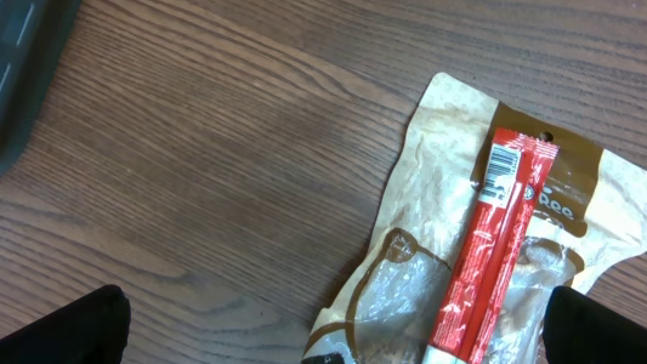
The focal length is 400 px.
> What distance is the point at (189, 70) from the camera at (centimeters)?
Approx. 26.4 centimeters
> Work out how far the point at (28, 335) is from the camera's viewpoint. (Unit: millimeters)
Approx. 68 millimeters
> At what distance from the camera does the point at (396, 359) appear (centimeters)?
Approx. 22.5 centimeters
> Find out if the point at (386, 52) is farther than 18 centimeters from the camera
Yes
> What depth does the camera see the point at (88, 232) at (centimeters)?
Approx. 27.3 centimeters
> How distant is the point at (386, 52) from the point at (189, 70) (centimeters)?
Approx. 13.1 centimeters
